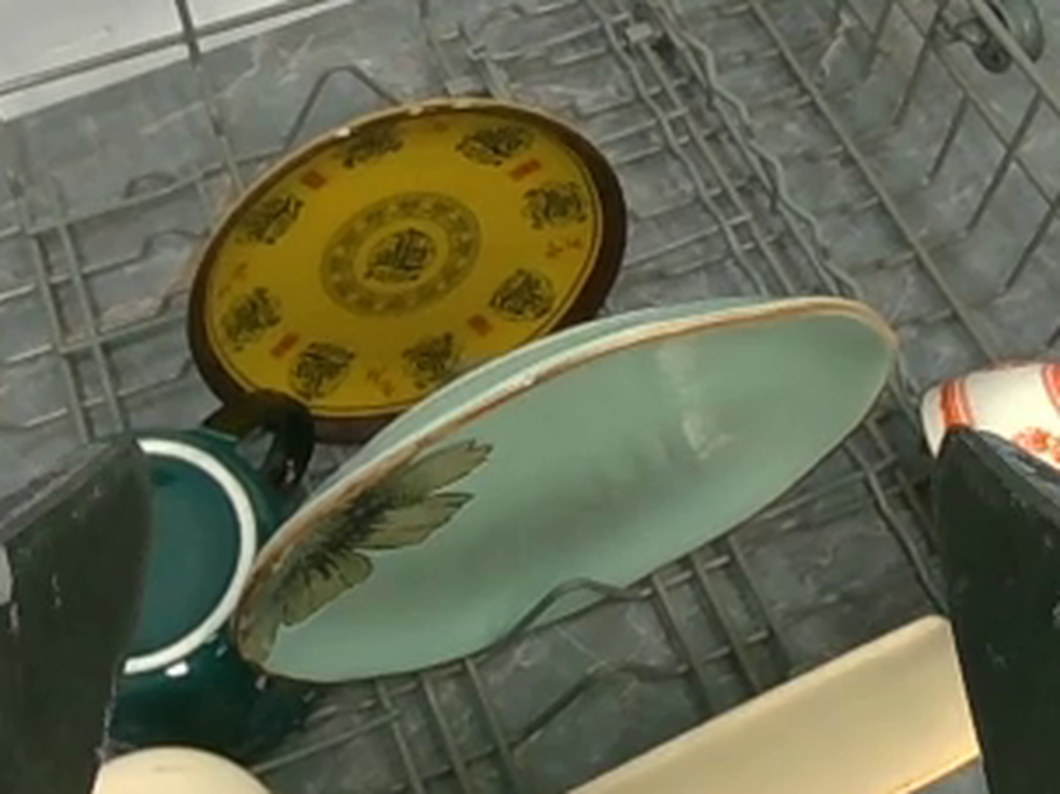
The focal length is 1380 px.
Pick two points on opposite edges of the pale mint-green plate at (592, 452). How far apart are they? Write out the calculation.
Physical span ~ 18.4 cm
Edges: (234, 618), (887, 328)
Apparent span = sqrt((887 - 234)**2 + (618 - 328)**2) = 714 px
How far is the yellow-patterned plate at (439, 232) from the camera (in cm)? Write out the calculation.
Physical span ~ 14.6 cm
Edges: (201, 365), (593, 150)
Apparent span = sqrt((593 - 201)**2 + (365 - 150)**2) = 447 px
Depth = focal length * physical span / apparent span = 1380 * 14.6 / 447 = 45.1 cm
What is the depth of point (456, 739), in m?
0.45
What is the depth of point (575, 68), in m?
0.61
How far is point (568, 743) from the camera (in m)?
0.45
